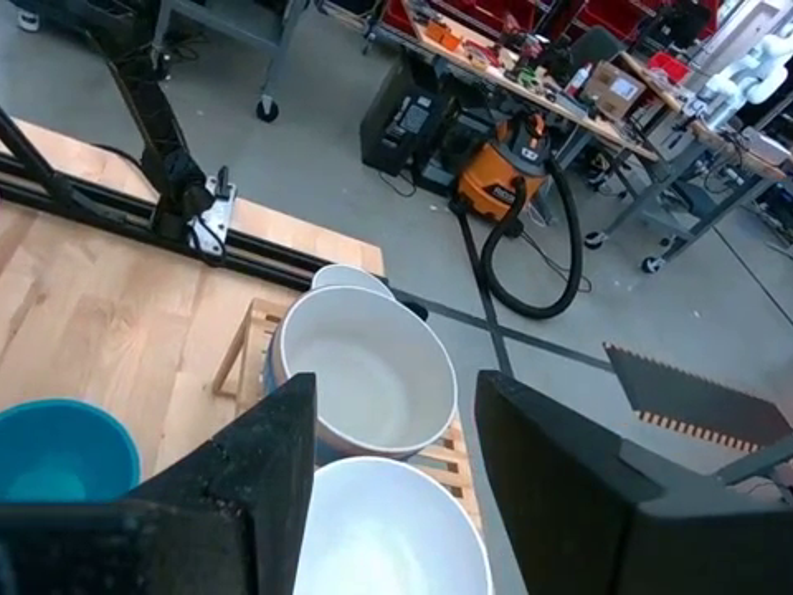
Sideways, where's the white bowl at pixel (394, 544) compared to the fingertips, in cm? 2.8 cm right
image from the wrist: is it up or down to get on the white bowl at pixel (394, 544) down
how far away is the white bowl at pixel (394, 544) from the camera in this shot
Report lengths in cm. approximately 40.3 cm
